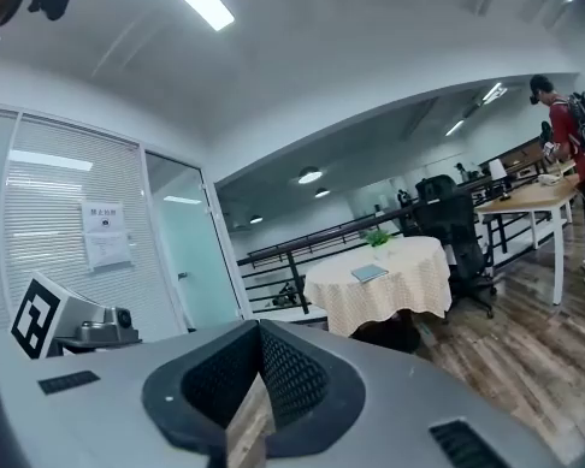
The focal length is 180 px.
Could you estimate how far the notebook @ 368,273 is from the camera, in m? 0.98 metres
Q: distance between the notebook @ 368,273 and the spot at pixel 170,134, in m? 2.54 metres
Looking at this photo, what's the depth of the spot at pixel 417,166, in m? 6.05 metres
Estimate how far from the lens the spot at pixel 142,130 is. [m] 1.38 metres
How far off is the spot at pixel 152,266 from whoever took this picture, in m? 1.15 metres
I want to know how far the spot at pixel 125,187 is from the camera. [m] 1.06 metres
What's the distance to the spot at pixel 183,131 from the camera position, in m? 2.01 metres
